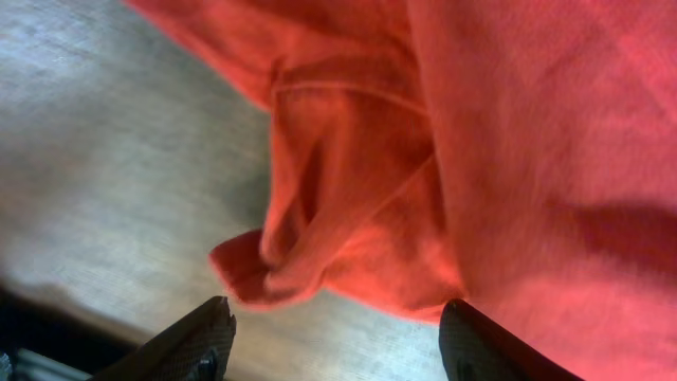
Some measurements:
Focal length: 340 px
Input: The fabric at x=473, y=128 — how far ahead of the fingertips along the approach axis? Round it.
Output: Roughly 2 centimetres
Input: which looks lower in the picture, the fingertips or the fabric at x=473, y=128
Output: The fingertips
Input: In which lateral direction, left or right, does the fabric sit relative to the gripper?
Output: Right
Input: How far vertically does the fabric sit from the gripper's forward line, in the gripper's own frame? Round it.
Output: Up by 5 centimetres
